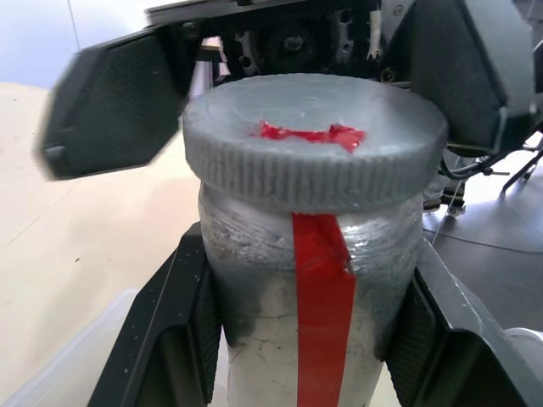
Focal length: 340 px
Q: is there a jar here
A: Yes.
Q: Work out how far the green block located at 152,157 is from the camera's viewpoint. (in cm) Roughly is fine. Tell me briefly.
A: I can't find the green block in this picture.
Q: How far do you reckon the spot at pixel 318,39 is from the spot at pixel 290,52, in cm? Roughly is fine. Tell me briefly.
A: Best guess: 1 centimetre.
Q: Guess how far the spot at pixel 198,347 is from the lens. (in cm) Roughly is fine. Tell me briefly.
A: 6 centimetres.
